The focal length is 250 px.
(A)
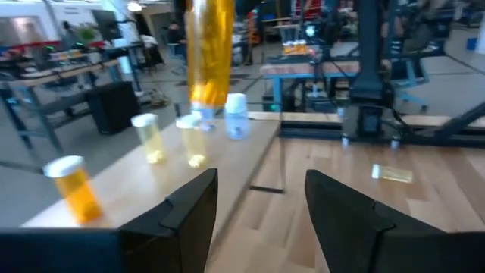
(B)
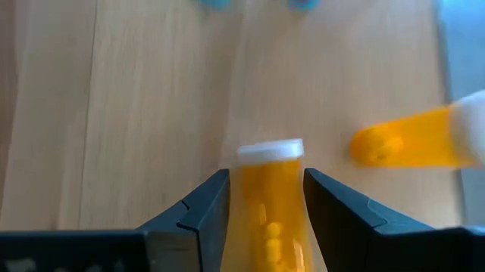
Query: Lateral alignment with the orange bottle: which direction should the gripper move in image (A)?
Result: left
